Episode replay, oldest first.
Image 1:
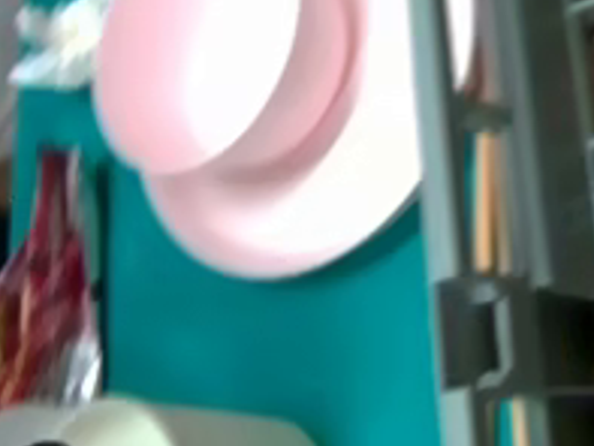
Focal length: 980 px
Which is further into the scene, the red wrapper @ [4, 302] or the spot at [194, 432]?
red wrapper @ [4, 302]
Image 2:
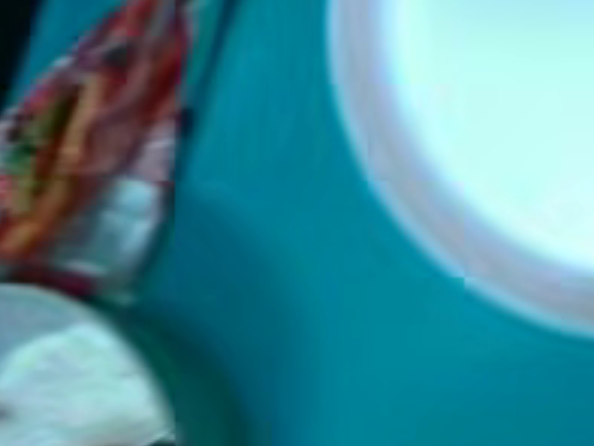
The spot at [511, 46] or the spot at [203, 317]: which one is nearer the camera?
spot at [511, 46]
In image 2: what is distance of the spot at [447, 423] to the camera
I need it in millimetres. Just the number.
288
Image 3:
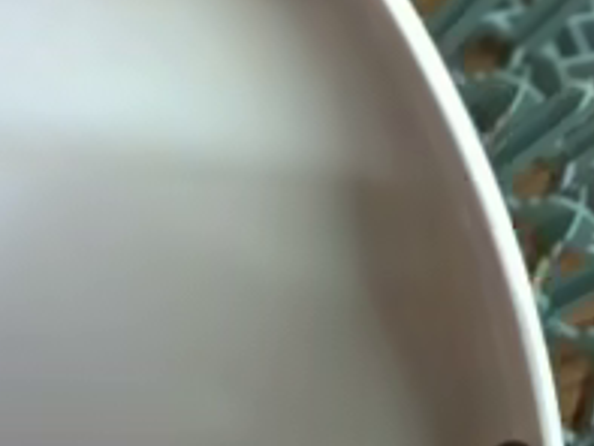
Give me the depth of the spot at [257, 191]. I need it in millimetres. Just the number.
122
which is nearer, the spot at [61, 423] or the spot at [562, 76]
spot at [61, 423]
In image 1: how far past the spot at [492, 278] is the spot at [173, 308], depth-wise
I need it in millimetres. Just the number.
209
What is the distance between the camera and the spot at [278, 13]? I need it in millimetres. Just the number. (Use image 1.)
403
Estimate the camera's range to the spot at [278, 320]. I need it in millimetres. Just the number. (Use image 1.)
438
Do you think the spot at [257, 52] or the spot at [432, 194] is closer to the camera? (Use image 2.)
spot at [432, 194]
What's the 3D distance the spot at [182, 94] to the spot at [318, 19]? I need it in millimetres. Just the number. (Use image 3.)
21
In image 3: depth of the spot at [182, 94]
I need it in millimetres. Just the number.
122
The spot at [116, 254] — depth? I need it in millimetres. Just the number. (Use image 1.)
515
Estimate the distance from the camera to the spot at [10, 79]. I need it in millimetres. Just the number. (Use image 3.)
131
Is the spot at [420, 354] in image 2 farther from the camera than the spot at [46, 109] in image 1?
no
